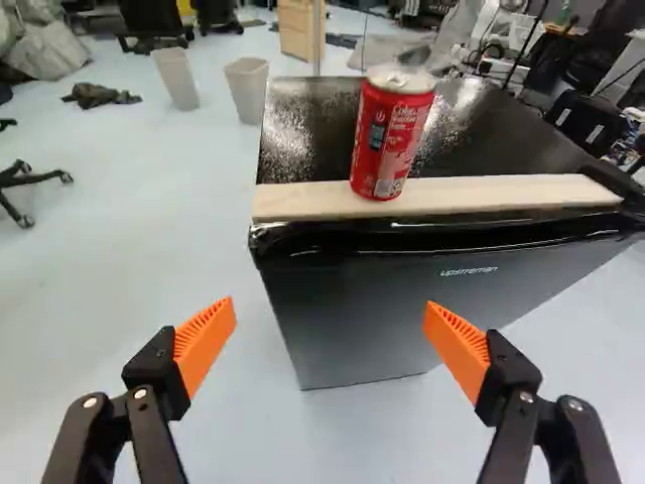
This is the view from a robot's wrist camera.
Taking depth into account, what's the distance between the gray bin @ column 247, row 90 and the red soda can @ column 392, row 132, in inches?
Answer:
79 inches
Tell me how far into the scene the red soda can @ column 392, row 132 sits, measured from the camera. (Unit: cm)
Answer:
19 centimetres
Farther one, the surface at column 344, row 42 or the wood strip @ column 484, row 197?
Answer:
the surface at column 344, row 42
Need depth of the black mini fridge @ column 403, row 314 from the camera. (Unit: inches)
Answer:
15 inches
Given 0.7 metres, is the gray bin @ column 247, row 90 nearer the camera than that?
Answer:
no
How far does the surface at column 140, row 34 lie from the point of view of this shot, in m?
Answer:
2.94 metres
